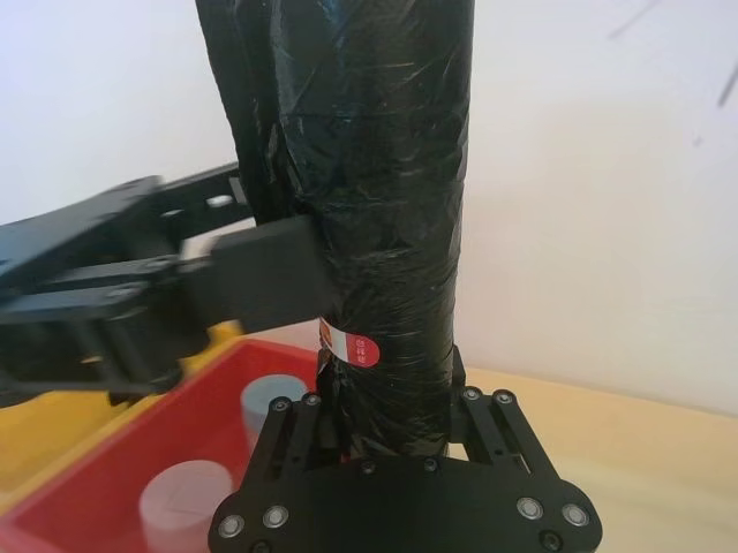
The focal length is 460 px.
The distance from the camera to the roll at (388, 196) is 98 mm.
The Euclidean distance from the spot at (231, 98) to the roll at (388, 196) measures 41 mm.
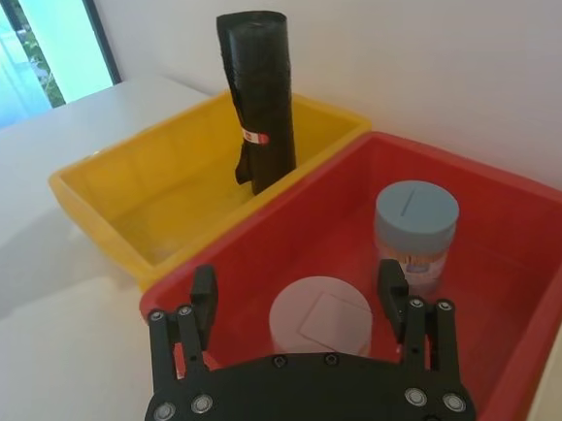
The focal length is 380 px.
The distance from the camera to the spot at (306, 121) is 392 mm.
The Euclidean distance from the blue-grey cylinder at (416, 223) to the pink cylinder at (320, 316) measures 85 mm.
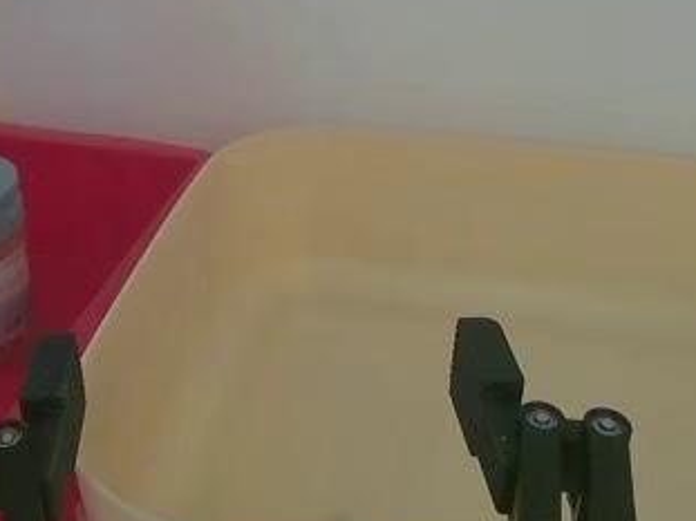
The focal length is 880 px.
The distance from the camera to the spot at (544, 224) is 402 mm.
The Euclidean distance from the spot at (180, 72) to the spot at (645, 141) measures 220 mm.
